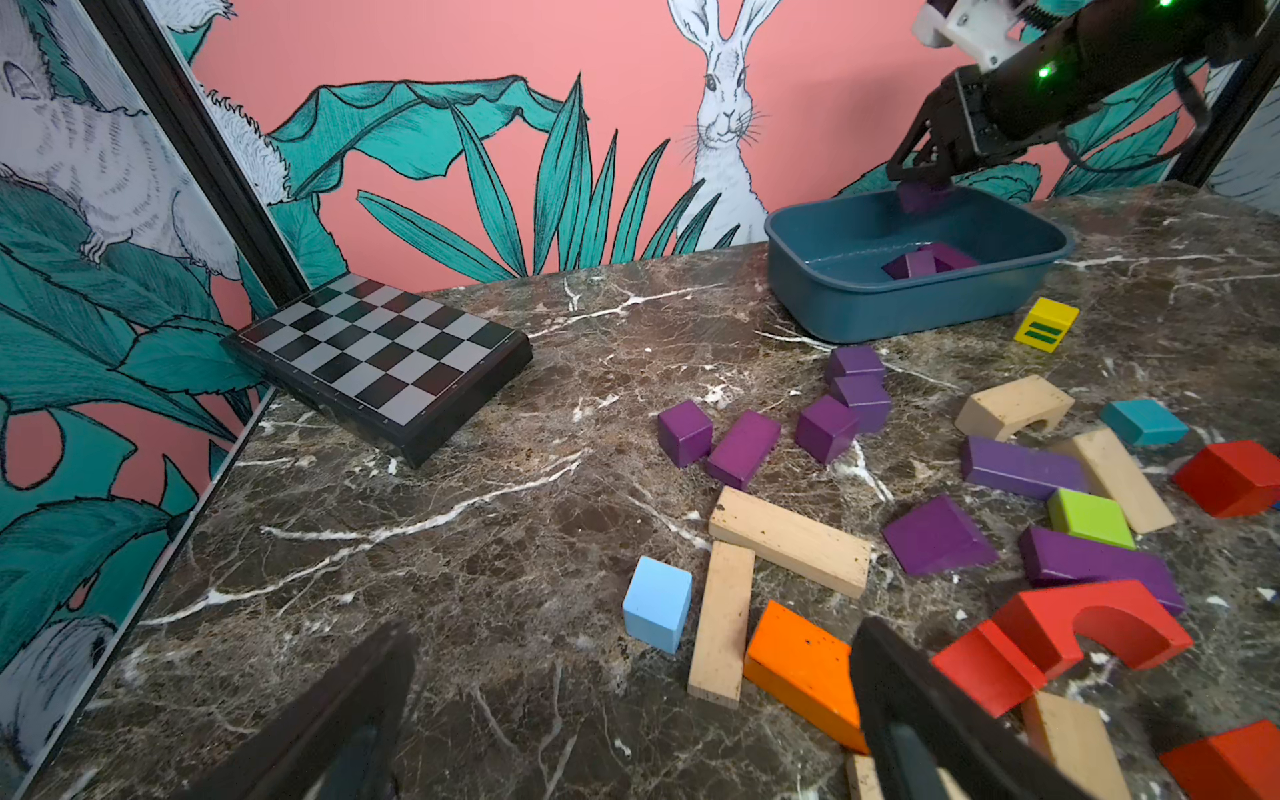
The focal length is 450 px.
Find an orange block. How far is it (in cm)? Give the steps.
Location: (797, 659)
Endpoints: (796, 712), (843, 641)
Size in the image = √((843 - 796)² + (712 - 641)²) = 85 px
Real size ≈ 3.7 cm
Distance from the camera = focal length × real size / size in the image = 450 × 3.7 / 85 = 19.6 cm
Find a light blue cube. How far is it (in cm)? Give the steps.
Location: (655, 607)
Endpoints: (627, 593), (687, 615)
Size in the image = √((687 - 627)² + (615 - 593)²) = 64 px
Real size ≈ 3.2 cm
Distance from the camera = focal length × real size / size in the image = 450 × 3.2 / 64 = 22.5 cm
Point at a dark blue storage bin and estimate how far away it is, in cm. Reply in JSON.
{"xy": [833, 240], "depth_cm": 49.9}
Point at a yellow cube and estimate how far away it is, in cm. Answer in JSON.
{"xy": [1051, 318], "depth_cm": 37.1}
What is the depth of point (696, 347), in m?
0.424
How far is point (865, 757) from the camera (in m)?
0.191
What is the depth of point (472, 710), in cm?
22.5
